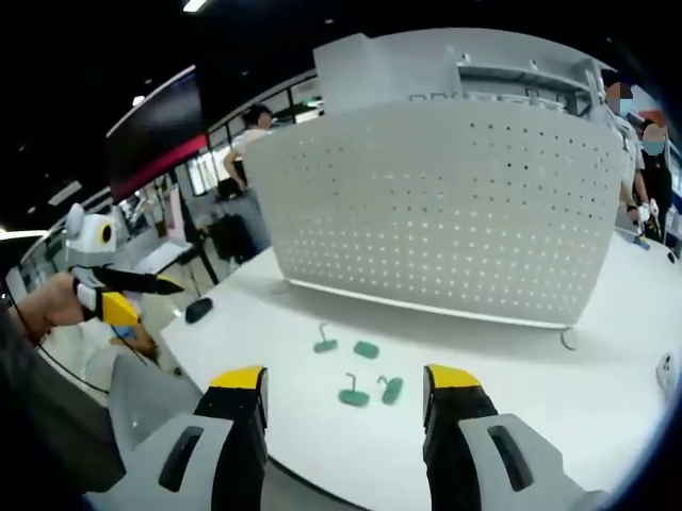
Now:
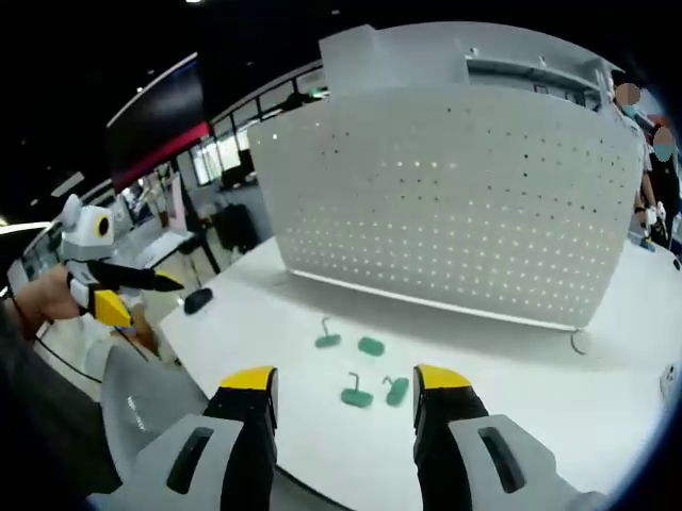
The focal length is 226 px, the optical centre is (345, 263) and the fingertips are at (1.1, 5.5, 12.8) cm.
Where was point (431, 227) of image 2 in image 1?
[420, 235]
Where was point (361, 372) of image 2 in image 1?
[357, 374]
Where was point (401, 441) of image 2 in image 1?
[397, 437]
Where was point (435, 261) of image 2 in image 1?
[425, 267]
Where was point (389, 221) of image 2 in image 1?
[381, 232]
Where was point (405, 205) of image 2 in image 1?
[396, 216]
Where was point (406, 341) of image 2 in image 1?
[400, 343]
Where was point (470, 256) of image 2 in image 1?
[458, 261]
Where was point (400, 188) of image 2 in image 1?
[391, 200]
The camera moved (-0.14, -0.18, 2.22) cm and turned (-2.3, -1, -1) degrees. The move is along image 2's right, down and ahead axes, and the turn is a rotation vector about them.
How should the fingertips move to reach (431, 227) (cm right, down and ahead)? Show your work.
Match in image 1: (420, 235)
Lens distortion: small
Without the rotation = (420, 235) rotated by (2.3, 1, 1) degrees = (425, 227)
Disparity in x = 425 - 431 = -6 px, too small to triangulate
Depth by eye: about 32.4 cm
Right of the camera: about 13.1 cm
Down from the camera: about -5.5 cm
From the fingertips = (right, down, depth) - fingertips = (13.1, -5.5, 32.4) - (1.1, 5.5, 12.8) = (12.0, -11.0, 19.6) cm
Between the fingers? no
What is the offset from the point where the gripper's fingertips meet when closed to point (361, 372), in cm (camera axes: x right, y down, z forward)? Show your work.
Match in image 1: (357, 374)
Lens distortion: small
Without the rotation = (357, 374) rotated by (2.3, 1, 1) degrees = (359, 363)
Disparity in y = 363 - 372 = -9 px, too small to triangulate
Depth by eye: about 31.1 cm
Right of the camera: about 2.4 cm
Down from the camera: about 16.4 cm
From the fingertips = (right, down, depth) - fingertips = (2.4, 16.4, 31.1) - (1.1, 5.5, 12.8) = (1.3, 10.9, 18.3) cm
Between the fingers? no
